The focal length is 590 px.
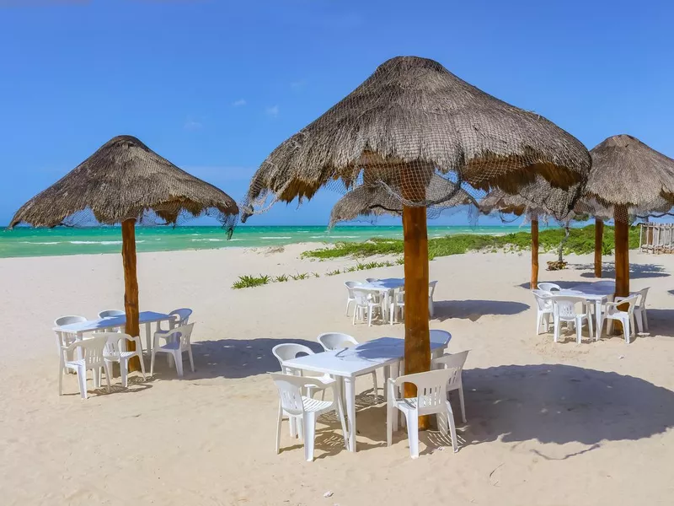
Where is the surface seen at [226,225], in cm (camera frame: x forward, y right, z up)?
(839, -158, 39)

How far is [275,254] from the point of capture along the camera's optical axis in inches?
1054

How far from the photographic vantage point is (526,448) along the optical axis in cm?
477

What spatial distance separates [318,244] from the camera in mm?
30500

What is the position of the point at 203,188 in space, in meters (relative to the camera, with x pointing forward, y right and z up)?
(7.68, -1.74, 0.84)

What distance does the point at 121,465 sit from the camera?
15.7ft

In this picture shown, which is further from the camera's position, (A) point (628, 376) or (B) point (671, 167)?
(B) point (671, 167)

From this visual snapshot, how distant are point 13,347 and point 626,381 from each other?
8.86 m

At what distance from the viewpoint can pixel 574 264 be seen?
1855cm

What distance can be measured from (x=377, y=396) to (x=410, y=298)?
1594 mm

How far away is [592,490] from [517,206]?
10.1 m

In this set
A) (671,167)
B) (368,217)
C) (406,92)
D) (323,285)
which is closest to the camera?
(406,92)

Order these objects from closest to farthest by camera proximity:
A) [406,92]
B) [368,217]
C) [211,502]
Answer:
1. [211,502]
2. [406,92]
3. [368,217]

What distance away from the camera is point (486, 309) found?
11.2 meters

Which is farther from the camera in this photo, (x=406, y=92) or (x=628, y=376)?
(x=628, y=376)

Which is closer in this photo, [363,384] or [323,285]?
[363,384]

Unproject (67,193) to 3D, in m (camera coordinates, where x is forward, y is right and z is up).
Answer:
(7.16, -3.28, 0.72)

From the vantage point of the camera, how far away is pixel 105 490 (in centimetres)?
438

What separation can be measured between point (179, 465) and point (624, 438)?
12.0 feet

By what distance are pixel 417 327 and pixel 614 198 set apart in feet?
14.8

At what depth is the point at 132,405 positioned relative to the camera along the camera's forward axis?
250 inches

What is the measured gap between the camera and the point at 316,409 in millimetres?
4781

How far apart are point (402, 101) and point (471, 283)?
1040 cm
